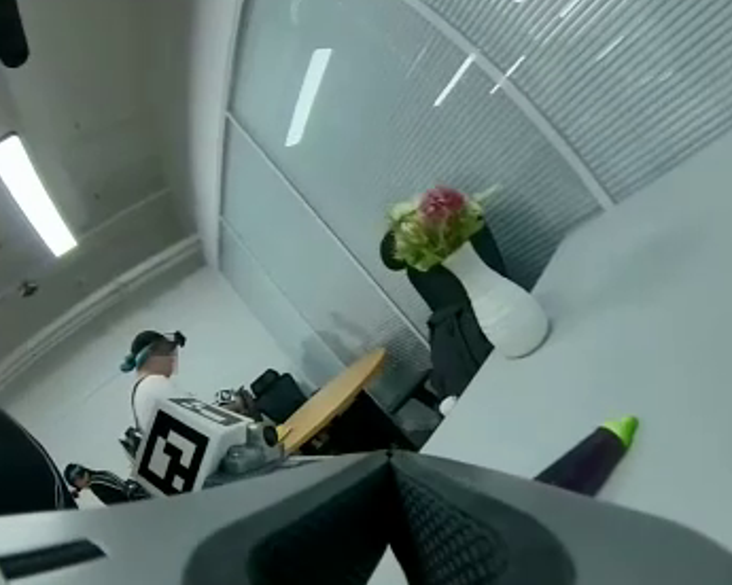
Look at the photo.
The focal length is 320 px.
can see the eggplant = Yes
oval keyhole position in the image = Not in frame
